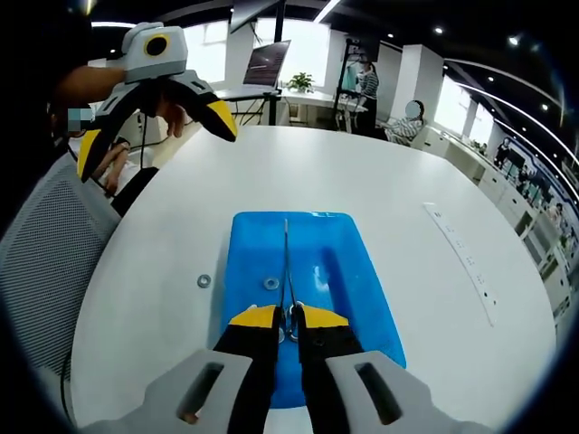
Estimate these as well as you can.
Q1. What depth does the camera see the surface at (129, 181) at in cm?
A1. 61.0 cm

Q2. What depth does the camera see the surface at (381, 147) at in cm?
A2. 60.1 cm

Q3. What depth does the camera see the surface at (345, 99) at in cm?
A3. 175.9 cm

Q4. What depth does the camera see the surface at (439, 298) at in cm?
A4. 17.9 cm

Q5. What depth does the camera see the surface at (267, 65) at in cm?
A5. 62.1 cm

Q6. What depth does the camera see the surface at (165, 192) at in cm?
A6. 28.7 cm

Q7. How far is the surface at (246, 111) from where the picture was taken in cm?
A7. 352.9 cm

